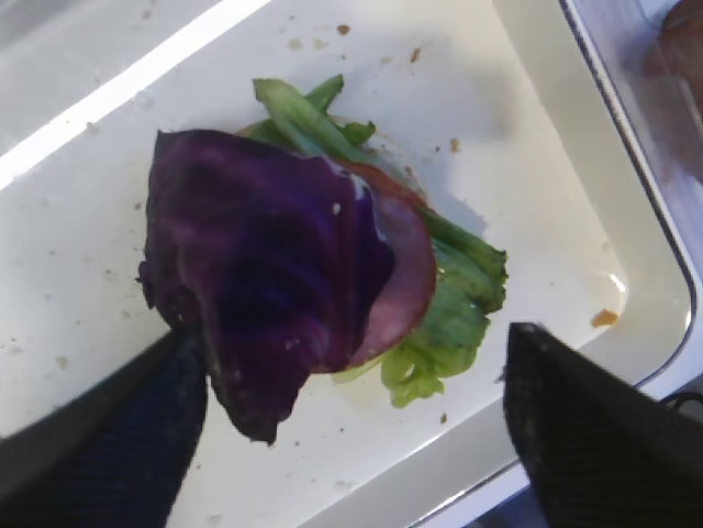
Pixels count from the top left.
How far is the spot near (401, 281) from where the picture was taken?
152 mm.
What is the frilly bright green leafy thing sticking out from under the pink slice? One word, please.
Lettuce
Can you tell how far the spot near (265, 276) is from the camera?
142 mm.
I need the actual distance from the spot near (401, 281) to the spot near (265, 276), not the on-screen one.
38 mm.
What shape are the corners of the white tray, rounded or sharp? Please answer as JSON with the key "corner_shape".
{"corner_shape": "rounded"}
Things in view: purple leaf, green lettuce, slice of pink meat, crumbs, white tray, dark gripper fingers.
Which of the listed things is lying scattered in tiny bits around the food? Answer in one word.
Crumbs
